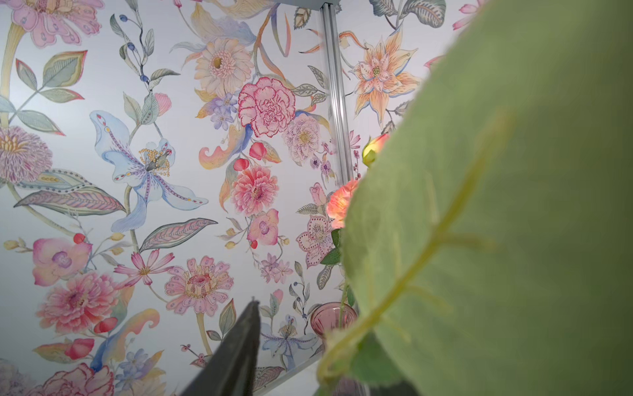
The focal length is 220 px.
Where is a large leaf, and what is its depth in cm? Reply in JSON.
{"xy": [172, 234], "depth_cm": 51.7}
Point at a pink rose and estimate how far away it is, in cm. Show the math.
Location: (267, 101)
Opposite edges: (239, 106), (294, 106)
Apparent span = 294 - 239 = 55 px
Actual span ≈ 15.0 cm
Depth = focal length × actual span / apparent span = 220 × 15.0 / 55 = 60.0 cm
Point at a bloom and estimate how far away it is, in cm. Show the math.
Location: (196, 283)
Opposite edges: (197, 312), (200, 262)
Apparent span = √((200 - 197)² + (312 - 262)²) = 50 px
Actual span ≈ 11.8 cm
Depth = focal length × actual span / apparent span = 220 × 11.8 / 50 = 51.9 cm
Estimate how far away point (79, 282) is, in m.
0.453
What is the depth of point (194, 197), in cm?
53.1
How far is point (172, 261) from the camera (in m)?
0.522
